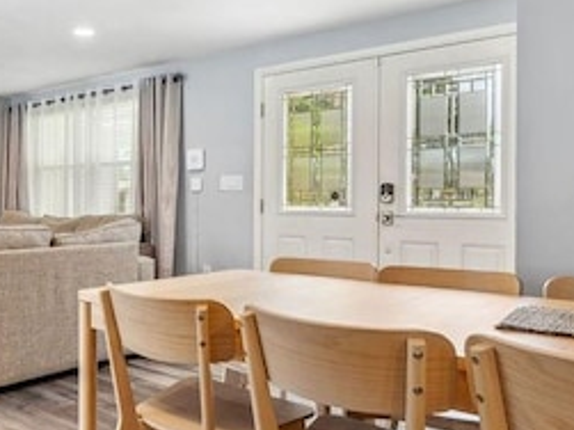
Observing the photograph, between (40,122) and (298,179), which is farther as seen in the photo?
(40,122)

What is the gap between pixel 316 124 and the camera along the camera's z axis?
5075mm

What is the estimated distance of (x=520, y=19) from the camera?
266cm

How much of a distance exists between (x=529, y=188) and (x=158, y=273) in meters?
3.66

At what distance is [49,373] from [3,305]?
0.58 m

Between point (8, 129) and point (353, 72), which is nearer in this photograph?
point (353, 72)

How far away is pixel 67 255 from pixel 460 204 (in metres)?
2.59

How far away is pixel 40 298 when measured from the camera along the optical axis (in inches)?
133

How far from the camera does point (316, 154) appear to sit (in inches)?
200

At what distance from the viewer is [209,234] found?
5.57 m

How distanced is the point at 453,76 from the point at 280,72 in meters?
1.31

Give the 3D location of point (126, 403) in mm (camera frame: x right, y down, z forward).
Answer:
(-464, 546, 1737)

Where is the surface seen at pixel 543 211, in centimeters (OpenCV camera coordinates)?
(88, -1, 263)

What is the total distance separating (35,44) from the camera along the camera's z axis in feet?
15.7

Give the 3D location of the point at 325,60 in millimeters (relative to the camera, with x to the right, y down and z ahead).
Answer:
(237, -1176, 4964)

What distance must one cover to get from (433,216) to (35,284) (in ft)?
8.81

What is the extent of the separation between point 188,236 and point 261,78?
1.55 m

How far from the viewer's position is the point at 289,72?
514cm

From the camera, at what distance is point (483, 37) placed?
442 centimetres

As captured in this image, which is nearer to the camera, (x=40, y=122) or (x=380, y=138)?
(x=380, y=138)

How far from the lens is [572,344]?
1.53m

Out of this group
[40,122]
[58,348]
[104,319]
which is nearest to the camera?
[104,319]

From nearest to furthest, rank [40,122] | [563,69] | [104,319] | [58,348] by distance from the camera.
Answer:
[104,319] → [563,69] → [58,348] → [40,122]
